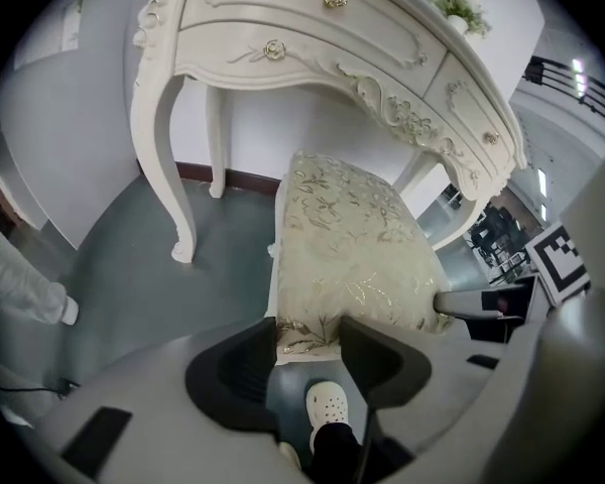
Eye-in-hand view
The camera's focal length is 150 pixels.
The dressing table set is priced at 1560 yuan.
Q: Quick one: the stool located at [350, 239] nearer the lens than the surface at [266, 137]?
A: Yes
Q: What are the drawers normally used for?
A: Storing small items
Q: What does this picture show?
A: A fisheye view from a gripper shows an ornate cream-white table with drawers and a seat with a floral-patterned cushion in front of it.
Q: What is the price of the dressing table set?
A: The dressing table set costs 1560 yuan.
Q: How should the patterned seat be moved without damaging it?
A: Hold it firmly by its frame and lift it rather than dragging it, so the fabric and legs aren't damaged.
